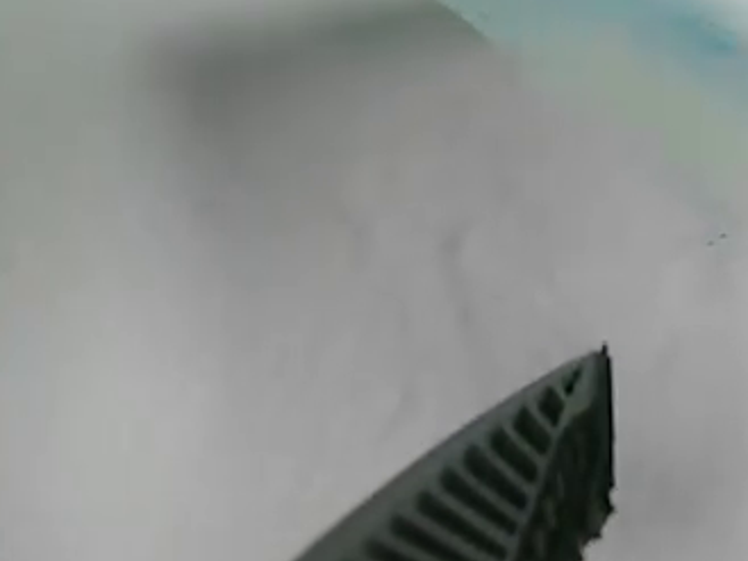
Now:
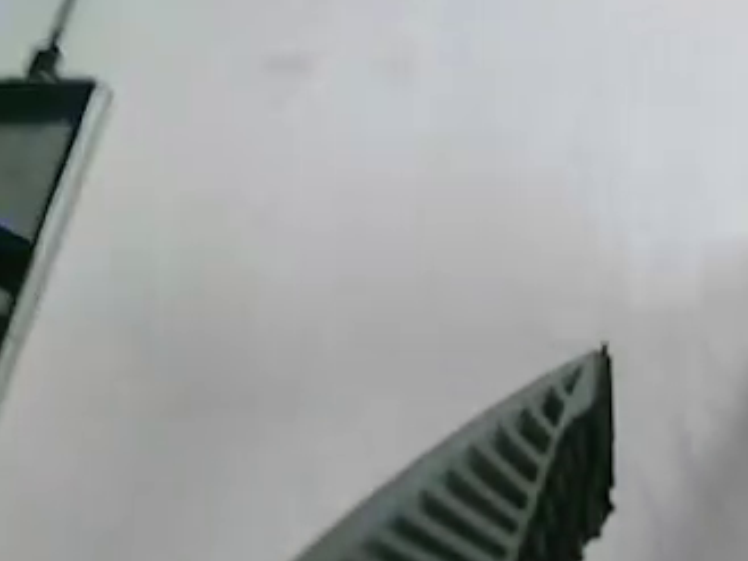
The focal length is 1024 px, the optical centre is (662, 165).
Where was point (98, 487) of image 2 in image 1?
out of view
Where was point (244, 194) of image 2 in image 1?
out of view
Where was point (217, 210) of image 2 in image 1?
out of view
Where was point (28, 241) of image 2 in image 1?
out of view
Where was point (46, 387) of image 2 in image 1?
out of view
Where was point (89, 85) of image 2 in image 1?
out of view
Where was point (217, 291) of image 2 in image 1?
out of view
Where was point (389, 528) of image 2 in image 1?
on the gripper
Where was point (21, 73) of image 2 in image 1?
out of view
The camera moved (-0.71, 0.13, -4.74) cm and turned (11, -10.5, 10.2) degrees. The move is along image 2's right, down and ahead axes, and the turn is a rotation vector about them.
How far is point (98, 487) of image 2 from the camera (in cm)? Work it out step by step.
Match in image 1: out of view, so can't triangulate
Depth by eye ≈ 38.2 cm
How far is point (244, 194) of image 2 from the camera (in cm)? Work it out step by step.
Match in image 1: out of view, so can't triangulate
Depth by eye ≈ 42.3 cm
